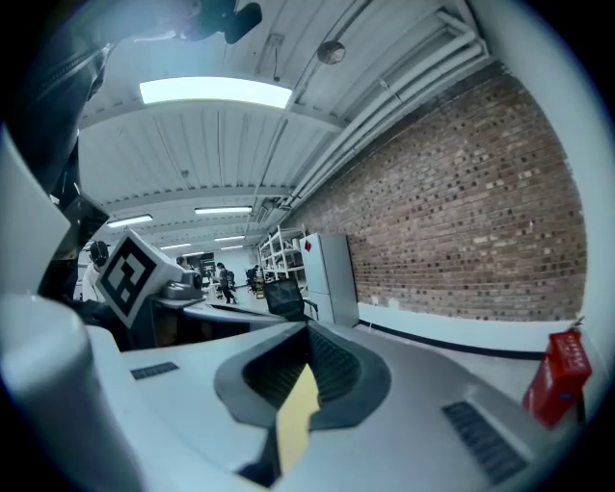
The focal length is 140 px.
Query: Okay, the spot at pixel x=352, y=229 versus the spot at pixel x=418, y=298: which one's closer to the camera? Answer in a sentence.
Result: Weighing the spot at pixel x=352, y=229 against the spot at pixel x=418, y=298 for camera distance, the nearer is the spot at pixel x=418, y=298.
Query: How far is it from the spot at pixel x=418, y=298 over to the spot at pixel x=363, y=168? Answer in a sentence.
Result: The estimated distance from the spot at pixel x=363, y=168 to the spot at pixel x=418, y=298 is 1.73 meters.
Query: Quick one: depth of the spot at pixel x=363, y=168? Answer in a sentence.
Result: In this image, the depth of the spot at pixel x=363, y=168 is roughly 1.74 meters.
